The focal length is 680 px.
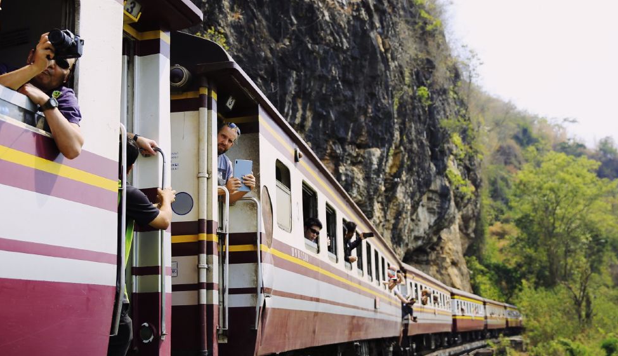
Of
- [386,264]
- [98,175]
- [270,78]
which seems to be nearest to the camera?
[98,175]

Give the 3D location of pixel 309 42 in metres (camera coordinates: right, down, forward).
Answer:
(0.01, -3.65, 18.40)

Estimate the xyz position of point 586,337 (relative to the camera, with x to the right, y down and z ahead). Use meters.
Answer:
(12.56, 7.19, 30.82)

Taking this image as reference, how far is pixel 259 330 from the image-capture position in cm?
574

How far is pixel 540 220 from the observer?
1857 inches

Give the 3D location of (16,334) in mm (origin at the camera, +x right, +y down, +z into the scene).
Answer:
(-1212, 646, 2836)

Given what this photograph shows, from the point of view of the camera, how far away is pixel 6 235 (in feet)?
8.98

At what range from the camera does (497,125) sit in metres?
70.3

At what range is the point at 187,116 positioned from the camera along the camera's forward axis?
5.47 meters

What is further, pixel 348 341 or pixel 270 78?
pixel 270 78

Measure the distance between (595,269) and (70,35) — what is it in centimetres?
5052

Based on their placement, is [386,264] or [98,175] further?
[386,264]

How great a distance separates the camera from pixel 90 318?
130 inches

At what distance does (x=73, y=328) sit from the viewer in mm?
3184

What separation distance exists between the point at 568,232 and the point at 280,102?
114ft

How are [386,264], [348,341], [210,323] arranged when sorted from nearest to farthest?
[210,323]
[348,341]
[386,264]

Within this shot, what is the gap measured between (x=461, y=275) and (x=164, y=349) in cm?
3562

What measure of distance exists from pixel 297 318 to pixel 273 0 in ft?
39.4

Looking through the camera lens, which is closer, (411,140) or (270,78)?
(270,78)

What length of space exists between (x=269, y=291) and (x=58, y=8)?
10.3 ft

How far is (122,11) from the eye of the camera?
3827 mm

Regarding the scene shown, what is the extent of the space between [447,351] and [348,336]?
14051 mm

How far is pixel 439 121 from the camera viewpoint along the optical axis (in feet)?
104
